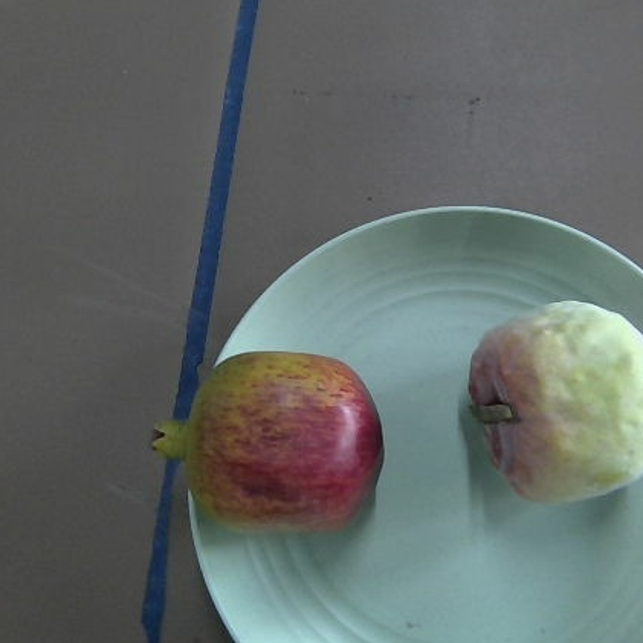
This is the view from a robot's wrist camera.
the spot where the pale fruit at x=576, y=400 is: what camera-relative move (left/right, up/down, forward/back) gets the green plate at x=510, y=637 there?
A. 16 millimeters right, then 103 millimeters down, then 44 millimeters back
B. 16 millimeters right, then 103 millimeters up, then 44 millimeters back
B

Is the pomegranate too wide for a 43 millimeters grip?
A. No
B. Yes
B

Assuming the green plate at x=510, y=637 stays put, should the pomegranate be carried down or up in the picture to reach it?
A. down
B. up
A

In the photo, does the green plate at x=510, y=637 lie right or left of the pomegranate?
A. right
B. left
A

